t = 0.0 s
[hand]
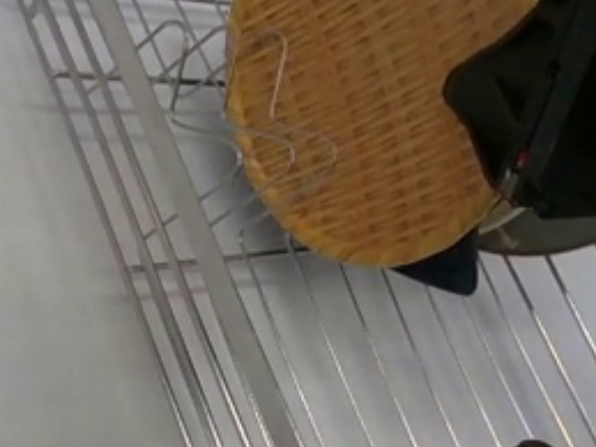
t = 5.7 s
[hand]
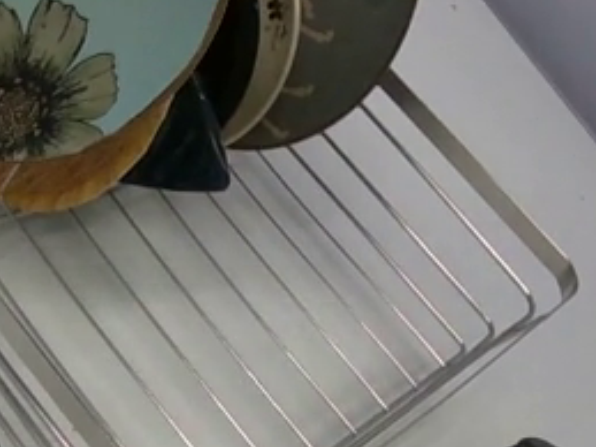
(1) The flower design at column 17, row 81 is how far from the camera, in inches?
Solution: 16.0 inches
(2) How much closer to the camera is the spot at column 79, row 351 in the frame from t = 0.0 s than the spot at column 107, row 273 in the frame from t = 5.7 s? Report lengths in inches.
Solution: 3.8 inches
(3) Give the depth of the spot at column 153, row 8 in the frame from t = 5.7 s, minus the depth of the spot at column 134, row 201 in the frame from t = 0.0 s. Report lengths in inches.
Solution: -3.3 inches
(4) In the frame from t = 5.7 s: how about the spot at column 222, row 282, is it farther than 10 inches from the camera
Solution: yes
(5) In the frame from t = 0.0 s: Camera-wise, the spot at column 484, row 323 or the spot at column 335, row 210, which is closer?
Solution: the spot at column 335, row 210
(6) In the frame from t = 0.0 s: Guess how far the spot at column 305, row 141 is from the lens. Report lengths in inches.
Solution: 17.3 inches
